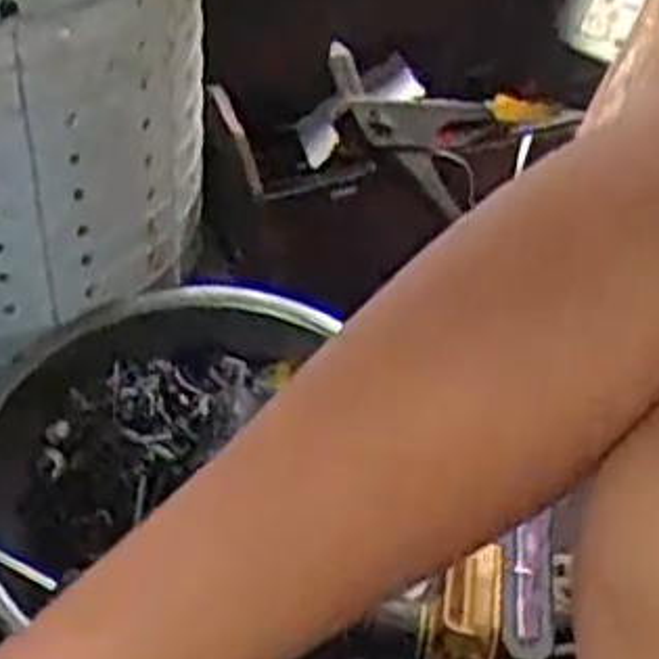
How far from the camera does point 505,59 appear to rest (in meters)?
1.06

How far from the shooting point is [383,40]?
103.0 cm

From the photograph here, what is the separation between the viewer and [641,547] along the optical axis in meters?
0.29

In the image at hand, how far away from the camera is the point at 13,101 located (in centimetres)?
73.5

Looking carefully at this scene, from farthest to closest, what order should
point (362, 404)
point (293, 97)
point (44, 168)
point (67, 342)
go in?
1. point (293, 97)
2. point (67, 342)
3. point (44, 168)
4. point (362, 404)

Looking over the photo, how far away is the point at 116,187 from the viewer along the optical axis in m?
0.81

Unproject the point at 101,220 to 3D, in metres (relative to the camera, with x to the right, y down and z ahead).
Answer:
(-0.145, -0.069, 0.820)

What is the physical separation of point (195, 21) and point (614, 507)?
23.19 inches

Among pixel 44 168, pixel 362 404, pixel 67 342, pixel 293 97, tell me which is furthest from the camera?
pixel 293 97

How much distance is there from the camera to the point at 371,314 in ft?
1.02

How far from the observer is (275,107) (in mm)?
996

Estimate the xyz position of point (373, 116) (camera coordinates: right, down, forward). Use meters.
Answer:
(0.031, -0.149, 0.902)

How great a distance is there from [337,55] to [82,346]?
0.28 meters

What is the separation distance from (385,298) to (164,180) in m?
0.57

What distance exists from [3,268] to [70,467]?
13.3 cm

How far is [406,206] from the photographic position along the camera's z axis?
3.080ft

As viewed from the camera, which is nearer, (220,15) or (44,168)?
(44,168)

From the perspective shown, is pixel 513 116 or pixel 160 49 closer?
pixel 160 49

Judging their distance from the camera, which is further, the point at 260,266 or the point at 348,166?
the point at 260,266

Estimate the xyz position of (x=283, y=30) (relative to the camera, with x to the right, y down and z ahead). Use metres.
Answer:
(-0.032, -0.212, 0.918)

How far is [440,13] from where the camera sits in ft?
3.32

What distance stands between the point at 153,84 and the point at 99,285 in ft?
0.46

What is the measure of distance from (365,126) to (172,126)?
136 millimetres
